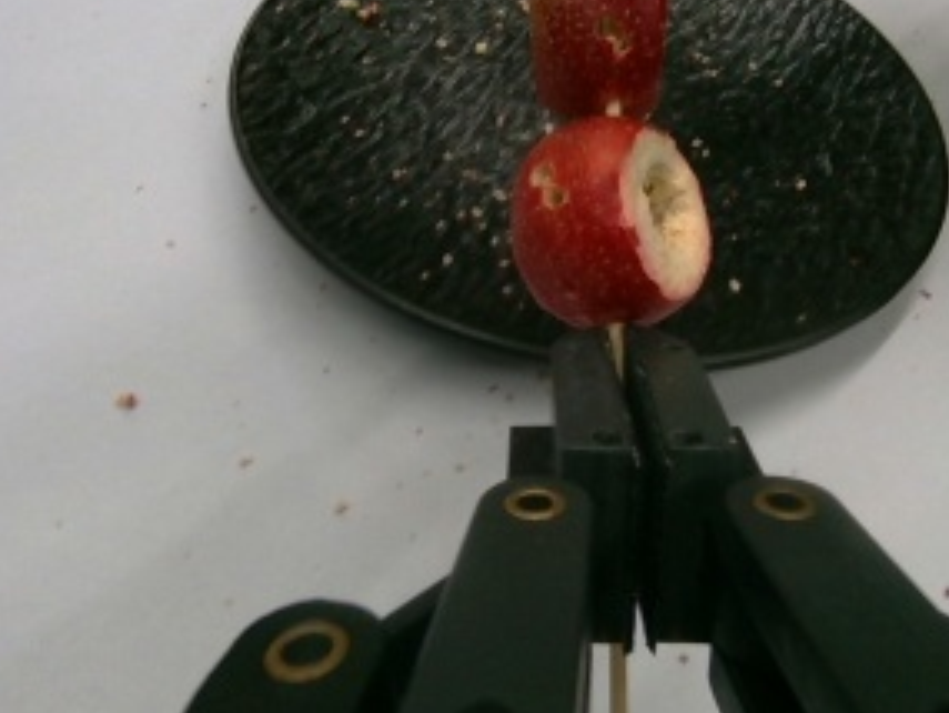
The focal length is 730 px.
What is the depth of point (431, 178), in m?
0.198
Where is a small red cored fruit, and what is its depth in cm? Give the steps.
Pixel: (607, 234)
Edge pixels: (599, 117), (618, 322)
Size in pixels = sqrt((618 - 599)^2 + (322 - 117)^2) = 206 px
Physical size: about 2.4 cm
Depth = focal length * physical size / size in pixels = 730 * 2.4 / 206 = 8.5 cm
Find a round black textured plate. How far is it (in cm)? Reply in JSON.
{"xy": [384, 104], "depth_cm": 21.2}
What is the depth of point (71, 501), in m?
0.151
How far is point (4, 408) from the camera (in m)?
0.161
